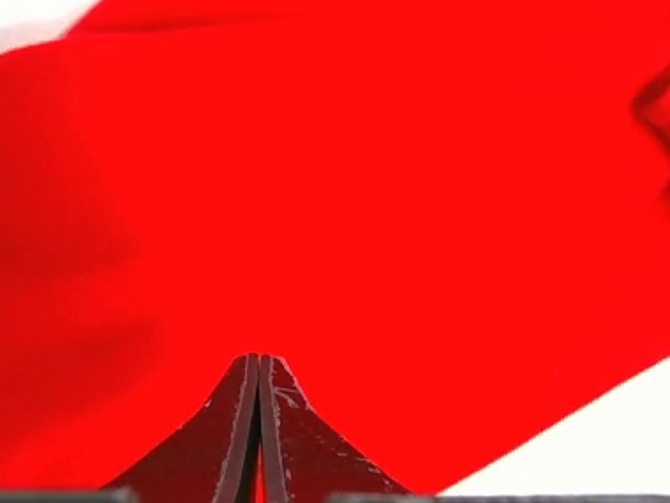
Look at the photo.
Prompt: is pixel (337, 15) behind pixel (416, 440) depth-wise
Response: No

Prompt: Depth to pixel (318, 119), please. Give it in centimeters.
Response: About 19.3 centimeters

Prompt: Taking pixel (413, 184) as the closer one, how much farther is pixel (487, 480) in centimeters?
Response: About 3.2 centimeters

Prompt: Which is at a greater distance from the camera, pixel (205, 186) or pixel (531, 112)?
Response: Pixel (531, 112)

